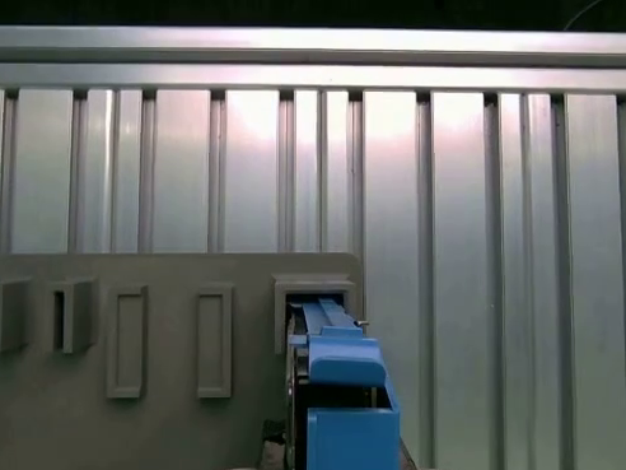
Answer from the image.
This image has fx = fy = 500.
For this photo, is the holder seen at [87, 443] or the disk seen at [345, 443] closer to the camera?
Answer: The disk.
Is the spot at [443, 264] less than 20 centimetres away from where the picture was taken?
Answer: No.
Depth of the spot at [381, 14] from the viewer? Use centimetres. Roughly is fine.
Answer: 106 centimetres.
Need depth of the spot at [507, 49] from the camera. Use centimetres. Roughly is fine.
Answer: 29 centimetres.
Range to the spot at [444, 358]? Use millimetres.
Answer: 288 millimetres.
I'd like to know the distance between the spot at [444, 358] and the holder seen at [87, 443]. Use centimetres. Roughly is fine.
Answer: 20 centimetres.
